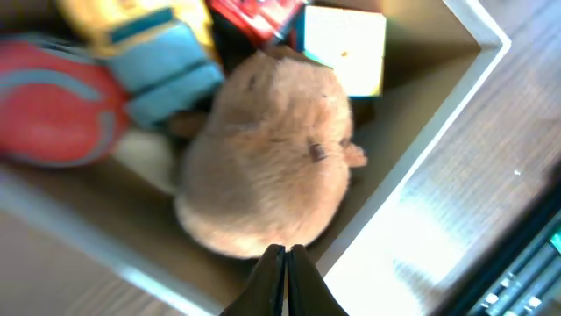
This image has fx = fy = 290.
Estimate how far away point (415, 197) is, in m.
0.251
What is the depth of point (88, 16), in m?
0.124
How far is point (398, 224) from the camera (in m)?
0.251
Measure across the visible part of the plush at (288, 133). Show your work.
True size ≈ 10.7 cm
Opposite edges: (223, 253), (325, 67)
Size in the image = √((325 − 223)² + (253 − 67)²) = 212 px
